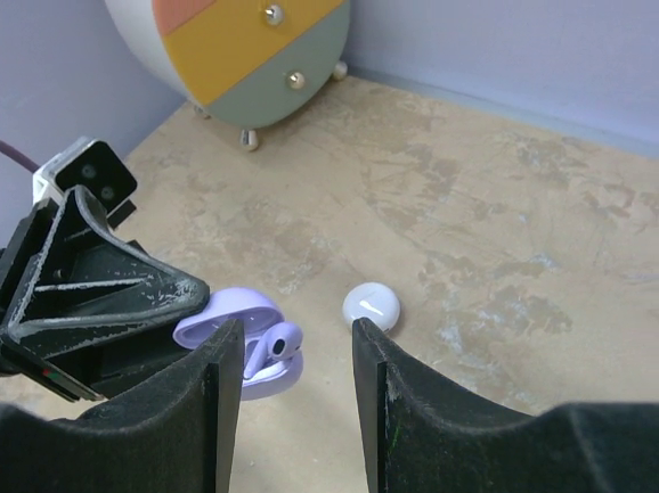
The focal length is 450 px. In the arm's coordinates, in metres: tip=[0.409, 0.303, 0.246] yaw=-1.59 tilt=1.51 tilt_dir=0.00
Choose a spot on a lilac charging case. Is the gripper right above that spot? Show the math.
Lilac charging case: pixel (244, 304)
Where the gripper would land: (398, 469)
Gap right in the picture ~ -0.027 m
Gap up in the picture ~ 0.021 m
Picture right, in the arm's axes = (cos(yaw), sin(yaw)) = (cos(-1.59), sin(-1.59)) = (-0.019, -1.000)
Picture up, in the arm's axes = (-sin(yaw), cos(yaw)) = (1.000, -0.019)
Move = gap right * picture right + gap up * picture up = -0.027 * (-0.019, -1.000) + 0.021 * (1.000, -0.019) = (0.022, 0.027) m
New position = tip + move = (0.409, 0.303) + (0.022, 0.027) = (0.431, 0.330) m
Length of the move = sqrt(0.022**2 + 0.027**2) = 0.035 m
Lined up (within 0.02 m)? 0.035 >= 0.02, so no
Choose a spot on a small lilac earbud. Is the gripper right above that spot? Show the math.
Small lilac earbud: pixel (279, 342)
Where the gripper would land: (398, 469)
Gap right in the picture ~ -0.013 m
Gap up in the picture ~ 0.005 m
Picture right, in the arm's axes = (cos(yaw), sin(yaw)) = (cos(-1.59), sin(-1.59)) = (-0.019, -1.000)
Picture up, in the arm's axes = (-sin(yaw), cos(yaw)) = (1.000, -0.019)
Move = gap right * picture right + gap up * picture up = -0.013 * (-0.019, -1.000) + 0.005 * (1.000, -0.019) = (0.005, 0.013) m
New position = tip + move = (0.409, 0.303) + (0.005, 0.013) = (0.414, 0.316) m
Length of the move = sqrt(0.005**2 + 0.013**2) = 0.014 m
Lined up (within 0.02 m)? 0.014 < 0.02, so yes
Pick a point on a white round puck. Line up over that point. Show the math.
White round puck: pixel (371, 301)
Where the gripper would land: (398, 469)
Gap right in the picture ~ -0.004 m
Gap up in the picture ~ 0.131 m
Picture right, in the arm's axes = (cos(yaw), sin(yaw)) = (cos(-1.59), sin(-1.59)) = (-0.019, -1.000)
Picture up, in the arm's axes = (-sin(yaw), cos(yaw)) = (1.000, -0.019)
Move = gap right * picture right + gap up * picture up = -0.004 * (-0.019, -1.000) + 0.131 * (1.000, -0.019) = (0.131, 0.002) m
New position = tip + move = (0.409, 0.303) + (0.131, 0.002) = (0.540, 0.305) m
Length of the move = sqrt(0.131**2 + 0.002**2) = 0.131 m
Lined up before moving (within 0.02 m)? 0.131 >= 0.02, so no
